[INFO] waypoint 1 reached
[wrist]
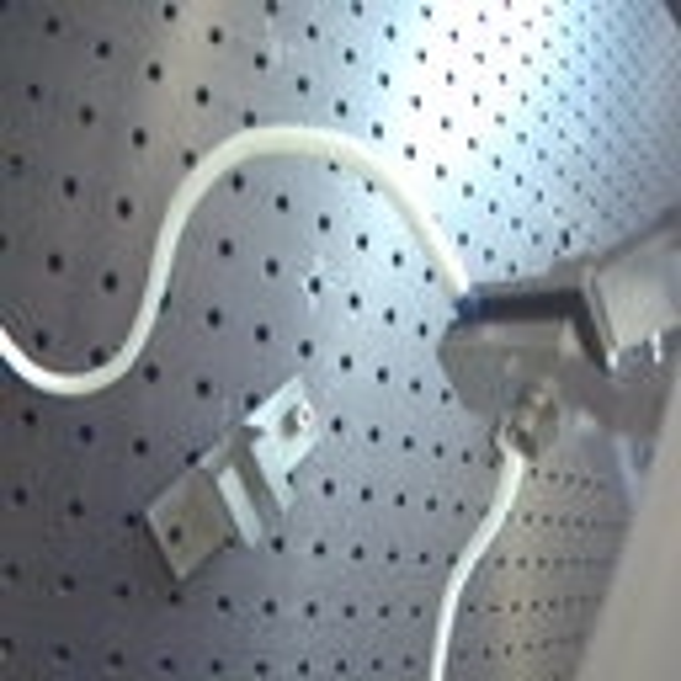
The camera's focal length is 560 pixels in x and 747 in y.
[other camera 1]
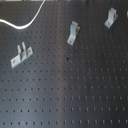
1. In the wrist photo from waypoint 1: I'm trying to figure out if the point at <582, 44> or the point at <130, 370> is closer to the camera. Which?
point at <130, 370>
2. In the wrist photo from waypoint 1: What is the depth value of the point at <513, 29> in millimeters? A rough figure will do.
373
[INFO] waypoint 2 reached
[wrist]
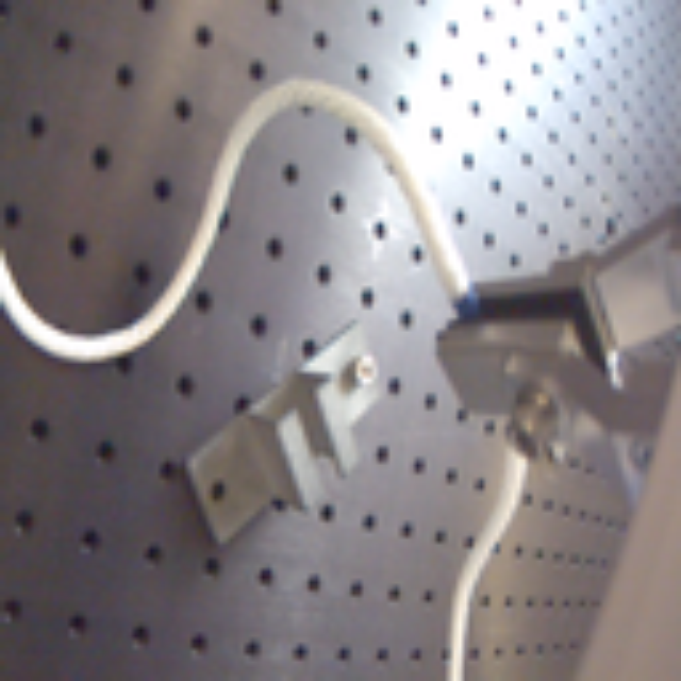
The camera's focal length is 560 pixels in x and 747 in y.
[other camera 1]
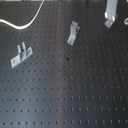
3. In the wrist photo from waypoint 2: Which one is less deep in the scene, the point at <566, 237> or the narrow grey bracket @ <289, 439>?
narrow grey bracket @ <289, 439>
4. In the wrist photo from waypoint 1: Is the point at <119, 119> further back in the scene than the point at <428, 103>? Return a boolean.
false
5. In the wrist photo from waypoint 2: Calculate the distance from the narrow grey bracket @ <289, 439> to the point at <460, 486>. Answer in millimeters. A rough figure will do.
127
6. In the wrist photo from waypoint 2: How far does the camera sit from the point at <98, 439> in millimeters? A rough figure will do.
180
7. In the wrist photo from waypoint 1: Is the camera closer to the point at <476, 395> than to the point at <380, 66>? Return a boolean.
true
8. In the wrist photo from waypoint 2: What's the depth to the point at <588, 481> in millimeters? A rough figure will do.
371
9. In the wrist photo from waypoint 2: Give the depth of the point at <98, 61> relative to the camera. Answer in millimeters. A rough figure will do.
174
